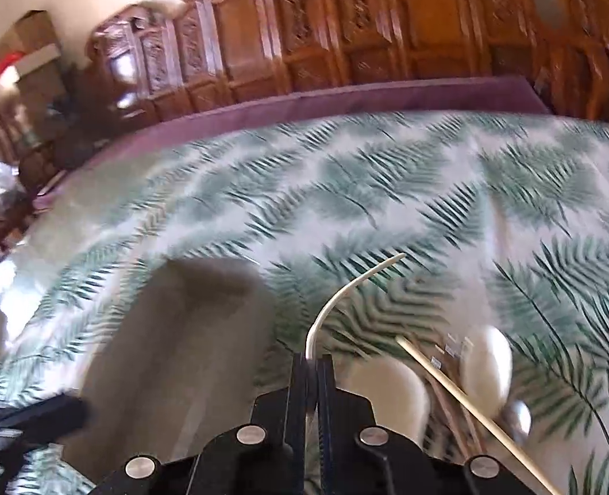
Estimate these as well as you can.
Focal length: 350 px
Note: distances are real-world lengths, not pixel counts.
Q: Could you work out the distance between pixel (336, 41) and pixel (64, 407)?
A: 124.9cm
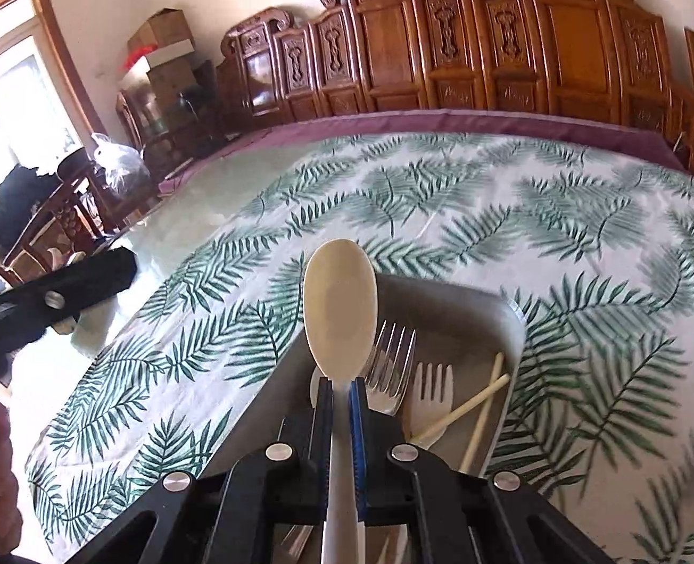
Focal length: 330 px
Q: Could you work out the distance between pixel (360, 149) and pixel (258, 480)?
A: 55.9cm
